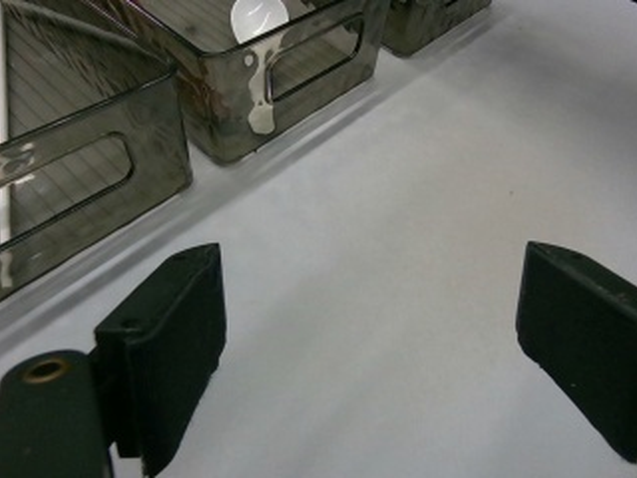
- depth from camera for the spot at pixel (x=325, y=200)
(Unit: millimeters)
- approx. 260 mm
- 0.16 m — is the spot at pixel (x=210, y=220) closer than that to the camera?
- no
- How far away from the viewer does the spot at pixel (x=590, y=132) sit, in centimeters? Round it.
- approx. 32 cm
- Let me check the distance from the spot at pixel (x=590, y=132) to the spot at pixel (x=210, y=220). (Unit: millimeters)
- approx. 288 mm
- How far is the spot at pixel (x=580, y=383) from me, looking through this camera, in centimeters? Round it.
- approx. 8 cm
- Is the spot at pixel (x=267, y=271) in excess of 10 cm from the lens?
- yes
